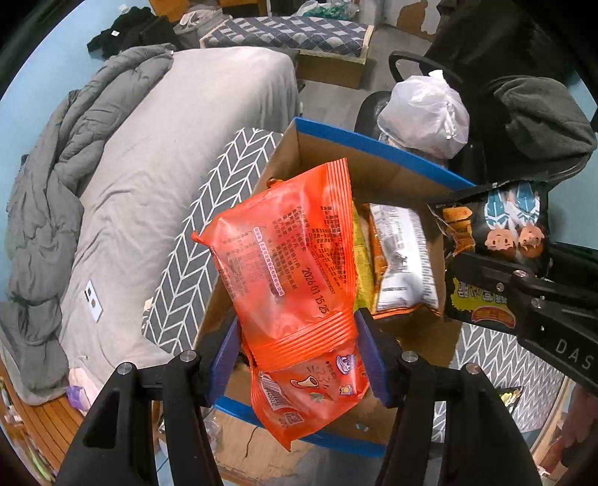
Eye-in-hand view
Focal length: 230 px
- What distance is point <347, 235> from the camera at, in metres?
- 0.114 m
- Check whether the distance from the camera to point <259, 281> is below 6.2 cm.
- no
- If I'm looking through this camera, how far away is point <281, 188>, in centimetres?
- 11.4 cm
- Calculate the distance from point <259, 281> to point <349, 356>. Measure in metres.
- 0.061 m
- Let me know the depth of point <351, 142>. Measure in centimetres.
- 22.0 cm
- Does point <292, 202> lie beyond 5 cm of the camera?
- yes
